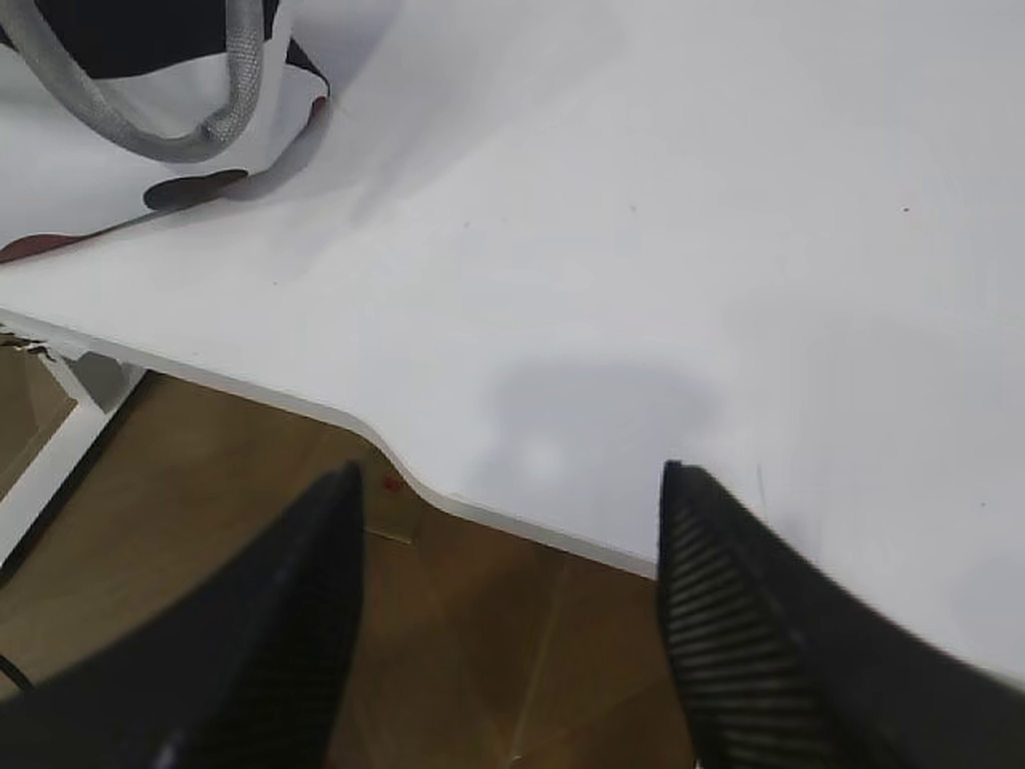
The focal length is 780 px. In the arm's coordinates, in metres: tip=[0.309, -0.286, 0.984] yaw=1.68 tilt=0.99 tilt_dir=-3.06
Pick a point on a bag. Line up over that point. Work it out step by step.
Bag: at (140, 104)
Where the gripper would land: (482, 713)
Gap right in the picture: about -0.161 m
Gap up in the picture: about 0.255 m
Picture right, in the arm's axes = (cos(yaw), sin(yaw)) = (cos(1.68), sin(1.68)) = (-0.109, 0.994)
Picture up, in the arm's axes = (-sin(yaw), cos(yaw)) = (-0.994, -0.109)
Move = gap right * picture right + gap up * picture up = -0.161 * (-0.109, 0.994) + 0.255 * (-0.994, -0.109) = (-0.236, -0.188) m
New position = tip + move = (0.309, -0.286) + (-0.236, -0.188) = (0.073, -0.474) m
Distance to move = sqrt((-0.236)^2 + (-0.188)^2) = 0.302 m
Lined up before the move (within 0.02 m)? 0.302 >= 0.02, so no
